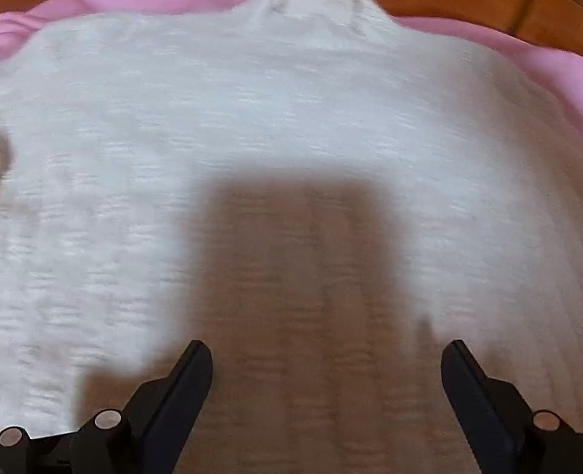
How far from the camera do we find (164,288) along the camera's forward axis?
137mm

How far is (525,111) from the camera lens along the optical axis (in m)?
0.267

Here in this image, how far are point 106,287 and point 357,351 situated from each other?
0.101m

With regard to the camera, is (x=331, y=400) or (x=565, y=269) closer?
(x=331, y=400)

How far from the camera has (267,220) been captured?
0.161 meters

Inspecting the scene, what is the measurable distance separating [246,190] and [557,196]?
0.195 meters

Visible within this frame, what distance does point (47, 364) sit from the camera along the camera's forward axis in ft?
0.367

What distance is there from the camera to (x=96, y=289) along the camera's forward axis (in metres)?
0.133

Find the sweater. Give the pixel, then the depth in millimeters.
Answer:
(264,139), 189 millimeters

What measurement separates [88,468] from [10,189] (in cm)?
16.4

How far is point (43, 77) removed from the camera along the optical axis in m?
0.200

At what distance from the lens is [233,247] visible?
0.496 ft

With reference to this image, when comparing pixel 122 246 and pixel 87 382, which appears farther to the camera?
pixel 122 246

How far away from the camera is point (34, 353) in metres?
0.113

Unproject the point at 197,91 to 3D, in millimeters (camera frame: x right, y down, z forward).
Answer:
(-57, -87, 207)

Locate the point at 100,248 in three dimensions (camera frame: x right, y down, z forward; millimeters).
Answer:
(-81, 4, 143)

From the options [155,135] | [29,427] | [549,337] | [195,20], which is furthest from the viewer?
[195,20]

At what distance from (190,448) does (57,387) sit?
0.178ft
